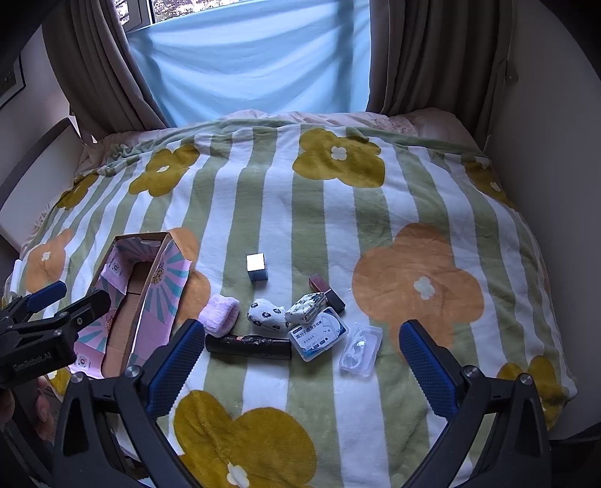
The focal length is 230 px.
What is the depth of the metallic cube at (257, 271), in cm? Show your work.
Physical size ≈ 4.9 cm
Endpoints: (254, 254), (259, 281)
Size in the image = √((259 − 254)² + (281 − 254)²) = 27 px
Distance = focal length × physical size ÷ size in the image = 230 × 4.9 ÷ 27 = 41.7 cm
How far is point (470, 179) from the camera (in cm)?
50.4
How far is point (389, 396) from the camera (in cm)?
27.4
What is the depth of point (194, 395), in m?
0.284
